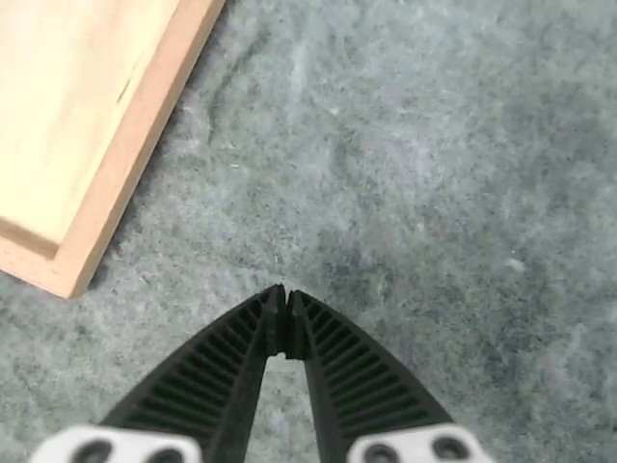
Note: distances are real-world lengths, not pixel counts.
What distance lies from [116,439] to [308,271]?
86mm

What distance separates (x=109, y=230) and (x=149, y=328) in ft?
0.117

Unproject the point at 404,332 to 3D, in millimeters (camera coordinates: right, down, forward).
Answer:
(30, 35, 150)

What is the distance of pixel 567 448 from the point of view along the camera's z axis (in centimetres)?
15.0

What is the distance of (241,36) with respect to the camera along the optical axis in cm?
15.1

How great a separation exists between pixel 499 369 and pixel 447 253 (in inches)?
1.73

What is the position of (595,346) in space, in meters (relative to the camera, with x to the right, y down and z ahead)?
(0.096, 0.040, 0.151)

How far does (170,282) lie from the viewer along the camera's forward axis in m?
0.149

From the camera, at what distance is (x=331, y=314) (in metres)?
0.116

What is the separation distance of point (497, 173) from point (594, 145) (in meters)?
0.035

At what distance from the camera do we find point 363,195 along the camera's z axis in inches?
5.92

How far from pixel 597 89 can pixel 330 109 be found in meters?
0.094

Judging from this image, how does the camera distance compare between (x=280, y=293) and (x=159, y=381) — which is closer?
(x=159, y=381)

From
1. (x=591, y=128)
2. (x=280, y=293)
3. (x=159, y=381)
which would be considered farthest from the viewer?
(x=591, y=128)

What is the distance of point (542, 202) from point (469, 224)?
0.026 meters

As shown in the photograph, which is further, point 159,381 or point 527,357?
point 527,357

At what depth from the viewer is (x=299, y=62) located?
0.151 meters

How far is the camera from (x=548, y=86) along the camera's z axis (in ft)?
0.498

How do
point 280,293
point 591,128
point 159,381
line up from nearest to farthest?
point 159,381
point 280,293
point 591,128

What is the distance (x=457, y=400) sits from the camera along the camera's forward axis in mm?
150

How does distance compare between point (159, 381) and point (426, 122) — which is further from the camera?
point (426, 122)

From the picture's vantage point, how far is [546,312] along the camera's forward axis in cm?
15.1

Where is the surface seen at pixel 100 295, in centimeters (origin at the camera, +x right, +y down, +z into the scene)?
(-7.4, 2.2, 14.8)
